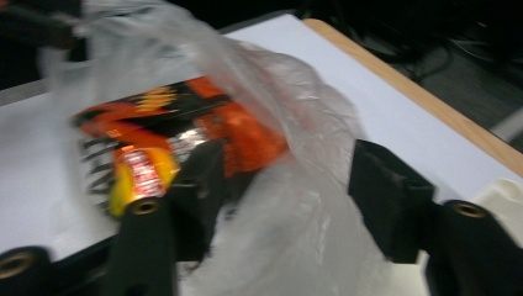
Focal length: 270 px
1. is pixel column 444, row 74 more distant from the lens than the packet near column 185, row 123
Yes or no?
Yes
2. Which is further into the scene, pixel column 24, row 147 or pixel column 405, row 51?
Pixel column 405, row 51
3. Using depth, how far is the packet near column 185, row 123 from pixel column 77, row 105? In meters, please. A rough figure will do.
0.20 metres
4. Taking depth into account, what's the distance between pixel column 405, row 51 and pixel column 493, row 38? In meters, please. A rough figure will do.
0.51 metres
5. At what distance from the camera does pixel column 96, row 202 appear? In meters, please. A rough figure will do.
0.25 metres
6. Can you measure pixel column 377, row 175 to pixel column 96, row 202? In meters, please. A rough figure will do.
0.26 metres
